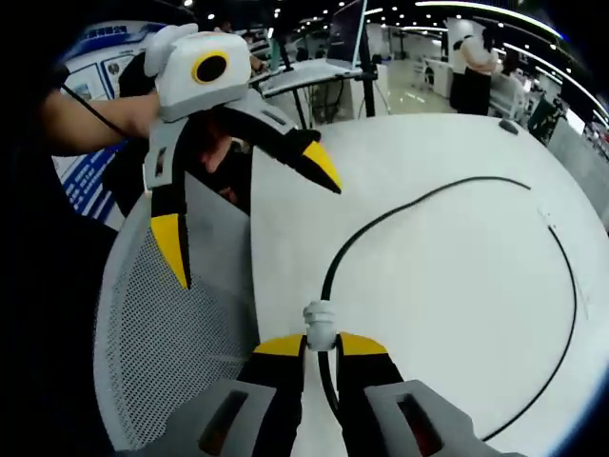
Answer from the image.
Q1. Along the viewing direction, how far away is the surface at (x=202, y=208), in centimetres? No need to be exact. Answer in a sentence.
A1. The surface at (x=202, y=208) has a depth from the camera of 26 centimetres.

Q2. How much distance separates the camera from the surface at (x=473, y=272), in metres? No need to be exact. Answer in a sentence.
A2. From the lens, the surface at (x=473, y=272) is about 0.20 metres away.

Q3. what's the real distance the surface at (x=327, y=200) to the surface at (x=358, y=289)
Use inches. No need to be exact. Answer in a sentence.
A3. The direct distance between the surface at (x=327, y=200) and the surface at (x=358, y=289) works out to 6 inches.

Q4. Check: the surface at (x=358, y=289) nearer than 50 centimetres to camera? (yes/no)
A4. yes

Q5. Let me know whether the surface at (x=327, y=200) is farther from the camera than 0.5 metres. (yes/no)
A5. no

